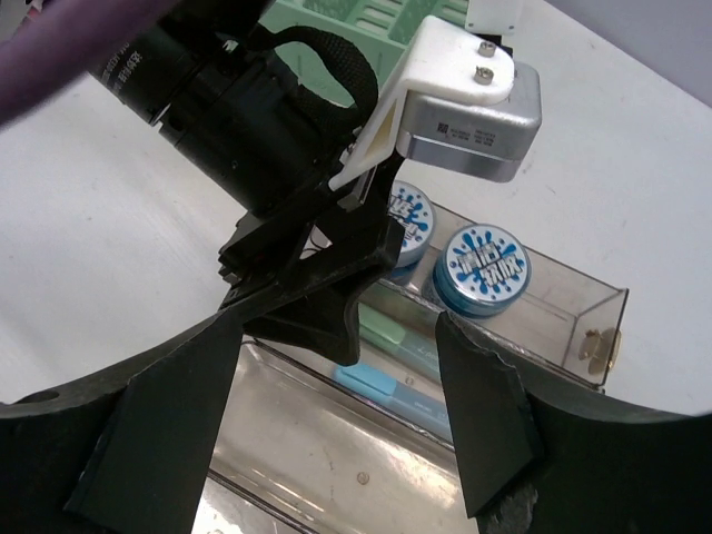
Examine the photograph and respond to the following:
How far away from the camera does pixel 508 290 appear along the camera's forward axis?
11.77 inches

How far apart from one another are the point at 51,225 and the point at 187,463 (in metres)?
0.355

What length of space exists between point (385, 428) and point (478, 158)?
0.772 feet

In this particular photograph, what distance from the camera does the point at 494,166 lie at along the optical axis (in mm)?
149

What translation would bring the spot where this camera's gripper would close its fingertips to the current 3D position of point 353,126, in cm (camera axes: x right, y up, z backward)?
(0.5, 7.9, -3.5)

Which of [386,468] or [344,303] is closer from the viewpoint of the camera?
[344,303]

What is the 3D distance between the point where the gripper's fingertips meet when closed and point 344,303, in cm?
4.9

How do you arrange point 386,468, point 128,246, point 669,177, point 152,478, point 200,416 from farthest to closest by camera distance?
1. point 669,177
2. point 128,246
3. point 386,468
4. point 200,416
5. point 152,478

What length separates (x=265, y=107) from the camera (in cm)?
16.9

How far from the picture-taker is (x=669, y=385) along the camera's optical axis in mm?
357

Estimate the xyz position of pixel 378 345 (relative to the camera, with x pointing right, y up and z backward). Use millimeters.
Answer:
(17, -56, -339)

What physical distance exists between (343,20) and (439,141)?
0.413 m

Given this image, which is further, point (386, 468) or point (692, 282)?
point (692, 282)

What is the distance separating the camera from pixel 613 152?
450 millimetres

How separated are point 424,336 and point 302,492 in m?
0.144

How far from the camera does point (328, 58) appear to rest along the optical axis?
174 mm

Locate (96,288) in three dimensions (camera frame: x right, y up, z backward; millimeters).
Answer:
(-211, -12, -350)

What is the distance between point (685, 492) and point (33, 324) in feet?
1.337

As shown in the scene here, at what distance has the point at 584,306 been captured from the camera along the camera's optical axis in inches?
14.91

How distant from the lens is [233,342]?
0.140 meters

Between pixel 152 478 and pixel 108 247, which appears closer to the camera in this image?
pixel 152 478

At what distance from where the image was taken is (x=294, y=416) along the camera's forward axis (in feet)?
1.059

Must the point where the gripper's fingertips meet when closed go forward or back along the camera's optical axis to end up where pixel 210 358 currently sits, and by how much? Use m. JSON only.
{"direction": "back", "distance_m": 0.031}

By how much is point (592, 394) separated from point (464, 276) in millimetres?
223

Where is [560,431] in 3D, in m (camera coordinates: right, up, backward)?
(0.029, -0.023, -0.062)

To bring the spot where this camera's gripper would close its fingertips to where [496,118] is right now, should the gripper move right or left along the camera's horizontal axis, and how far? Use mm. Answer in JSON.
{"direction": "right", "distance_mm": 50}

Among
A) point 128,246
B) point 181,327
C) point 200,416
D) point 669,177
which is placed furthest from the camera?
point 669,177
